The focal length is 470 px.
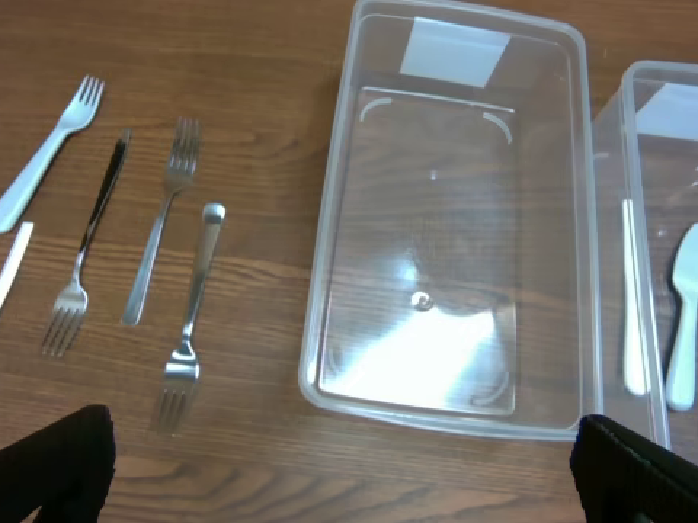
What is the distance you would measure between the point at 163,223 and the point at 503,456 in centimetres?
33.2

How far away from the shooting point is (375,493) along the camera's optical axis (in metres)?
0.34

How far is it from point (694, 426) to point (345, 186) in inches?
13.74

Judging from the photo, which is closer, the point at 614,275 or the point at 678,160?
the point at 614,275

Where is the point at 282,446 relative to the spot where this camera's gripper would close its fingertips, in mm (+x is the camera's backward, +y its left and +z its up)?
(-254, 48, -103)

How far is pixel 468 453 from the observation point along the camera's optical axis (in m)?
0.36

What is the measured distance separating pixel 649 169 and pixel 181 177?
1.439 ft

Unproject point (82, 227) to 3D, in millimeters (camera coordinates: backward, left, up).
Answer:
(-389, 222, 28)

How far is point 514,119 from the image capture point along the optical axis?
0.46m

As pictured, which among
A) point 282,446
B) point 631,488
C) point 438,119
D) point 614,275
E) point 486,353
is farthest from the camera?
point 438,119

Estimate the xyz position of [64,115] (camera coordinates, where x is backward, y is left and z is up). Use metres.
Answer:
(-0.416, 0.253, 0.130)

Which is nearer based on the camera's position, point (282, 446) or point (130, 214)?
point (282, 446)

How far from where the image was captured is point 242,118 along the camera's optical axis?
1.432ft

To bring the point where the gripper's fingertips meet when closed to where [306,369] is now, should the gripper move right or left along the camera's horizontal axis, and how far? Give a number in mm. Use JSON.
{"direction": "left", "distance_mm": 24}

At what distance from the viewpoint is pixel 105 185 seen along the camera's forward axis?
402 millimetres

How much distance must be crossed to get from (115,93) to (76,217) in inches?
4.96

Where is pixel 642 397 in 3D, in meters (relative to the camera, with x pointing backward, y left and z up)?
(-0.380, -0.237, -0.110)

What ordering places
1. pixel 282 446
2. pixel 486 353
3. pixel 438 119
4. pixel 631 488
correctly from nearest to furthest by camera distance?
pixel 631 488, pixel 282 446, pixel 486 353, pixel 438 119

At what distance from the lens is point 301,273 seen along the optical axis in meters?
0.39

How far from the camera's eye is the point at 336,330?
38.1cm

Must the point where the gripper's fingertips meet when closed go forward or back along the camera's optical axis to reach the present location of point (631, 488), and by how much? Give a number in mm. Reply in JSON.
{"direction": "back", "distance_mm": 18}

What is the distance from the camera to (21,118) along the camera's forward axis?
0.42m

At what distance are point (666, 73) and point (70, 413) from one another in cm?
52.5

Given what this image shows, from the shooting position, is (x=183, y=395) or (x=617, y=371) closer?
(x=183, y=395)

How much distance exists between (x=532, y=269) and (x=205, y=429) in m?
0.30

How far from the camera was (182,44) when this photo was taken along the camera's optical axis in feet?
1.50

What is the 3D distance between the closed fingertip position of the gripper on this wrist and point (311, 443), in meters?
0.28
